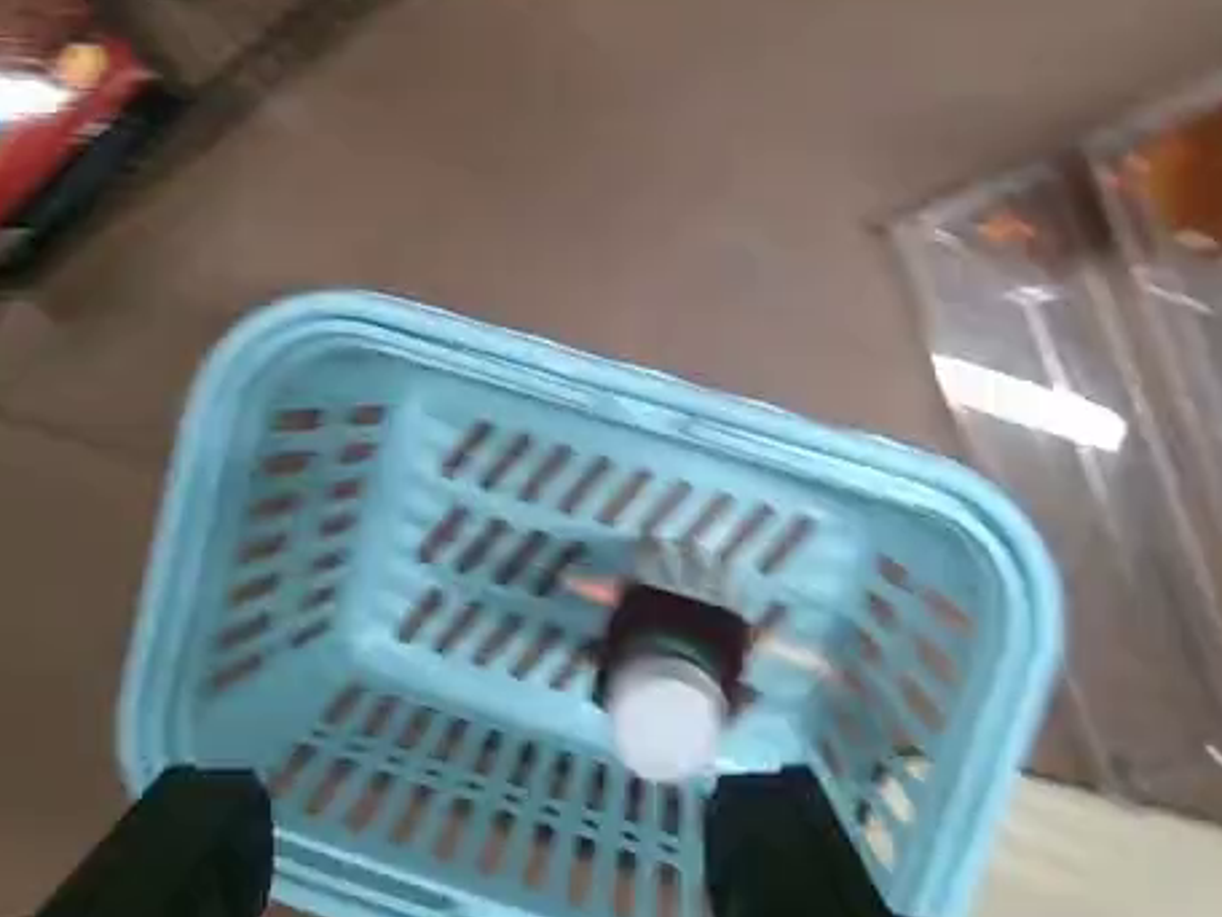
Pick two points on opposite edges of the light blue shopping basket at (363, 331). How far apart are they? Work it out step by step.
Actual span ≈ 32.2 cm
Edges: (152, 553), (1005, 805)
Span in the image = √((1005 − 152)² + (805 − 553)²) = 889 px
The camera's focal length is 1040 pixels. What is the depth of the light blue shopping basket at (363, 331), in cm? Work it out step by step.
Depth = focal length × actual span ÷ span in the image = 1040 × 32.2 ÷ 889 = 37.7 cm
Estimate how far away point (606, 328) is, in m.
0.540
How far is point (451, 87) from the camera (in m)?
0.536
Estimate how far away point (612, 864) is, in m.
0.449
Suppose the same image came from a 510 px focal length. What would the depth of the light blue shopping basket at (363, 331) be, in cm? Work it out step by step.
Depth = focal length × actual span ÷ span in the image = 510 × 32.2 ÷ 889 = 18.5 cm
